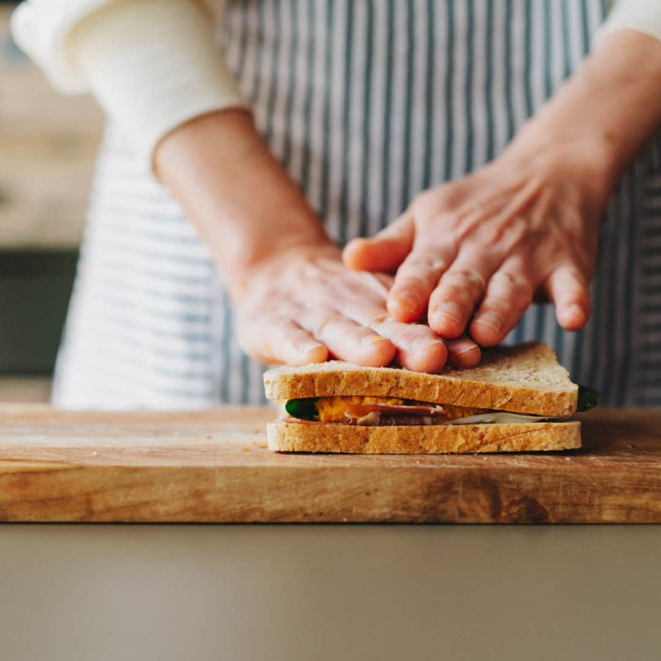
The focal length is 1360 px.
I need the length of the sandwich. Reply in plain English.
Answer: Roughly 127 millimeters at its longest.
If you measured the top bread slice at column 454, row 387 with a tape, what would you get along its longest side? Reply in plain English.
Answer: 122 millimeters.
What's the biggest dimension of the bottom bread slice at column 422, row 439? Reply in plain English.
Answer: Roughly 119 millimeters at its longest.
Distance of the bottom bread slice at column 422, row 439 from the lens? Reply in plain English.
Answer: Somewhere near 523 millimeters.
